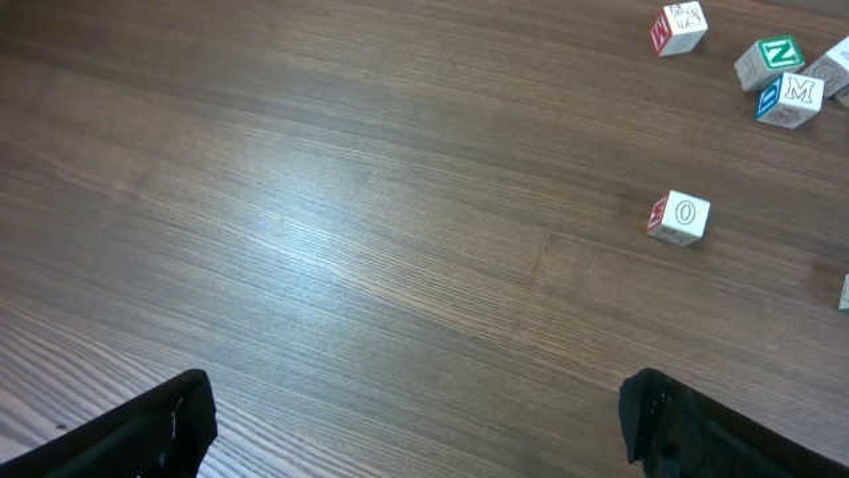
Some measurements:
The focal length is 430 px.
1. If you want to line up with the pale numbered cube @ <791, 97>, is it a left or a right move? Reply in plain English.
The side of the gripper that the pale numbered cube @ <791, 97> is on is the right.
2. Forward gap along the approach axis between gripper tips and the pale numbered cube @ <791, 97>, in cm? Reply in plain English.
In the gripper's forward direction, the gap from the tips to the pale numbered cube @ <791, 97> measures 28.7 centimeters.
